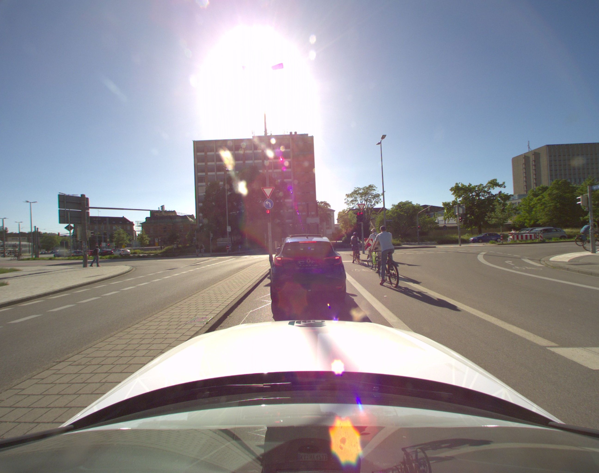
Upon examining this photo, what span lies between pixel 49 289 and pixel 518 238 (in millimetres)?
35320

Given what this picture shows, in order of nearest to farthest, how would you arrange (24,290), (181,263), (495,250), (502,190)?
1. (24,290)
2. (495,250)
3. (181,263)
4. (502,190)

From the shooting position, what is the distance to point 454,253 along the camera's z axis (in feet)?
49.6

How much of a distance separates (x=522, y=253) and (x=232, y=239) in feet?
209

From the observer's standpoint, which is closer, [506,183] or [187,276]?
[187,276]

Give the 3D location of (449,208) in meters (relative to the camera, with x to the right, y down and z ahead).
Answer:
(30.85, -5.59, 47.44)

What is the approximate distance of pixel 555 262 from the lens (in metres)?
9.76

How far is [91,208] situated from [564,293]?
2914 centimetres

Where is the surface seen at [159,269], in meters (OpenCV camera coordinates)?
(-8.75, 2.08, 13.63)

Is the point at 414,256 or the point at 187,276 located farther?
the point at 414,256

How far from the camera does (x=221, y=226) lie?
52331 mm

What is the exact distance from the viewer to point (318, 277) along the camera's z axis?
5021 mm

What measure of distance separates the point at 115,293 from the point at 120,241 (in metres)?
70.5

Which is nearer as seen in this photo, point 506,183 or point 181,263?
point 181,263

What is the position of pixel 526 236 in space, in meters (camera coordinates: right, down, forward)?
(23.15, 0.09, 23.29)

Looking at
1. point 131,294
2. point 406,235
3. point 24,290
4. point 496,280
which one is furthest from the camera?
point 406,235

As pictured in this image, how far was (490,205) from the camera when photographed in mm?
42873

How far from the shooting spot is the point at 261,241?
2267 inches

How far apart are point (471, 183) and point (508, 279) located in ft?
154

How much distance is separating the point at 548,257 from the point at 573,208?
52453mm

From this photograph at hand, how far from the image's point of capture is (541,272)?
8.28 metres

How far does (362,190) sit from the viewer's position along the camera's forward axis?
6770cm

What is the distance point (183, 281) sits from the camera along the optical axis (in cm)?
859
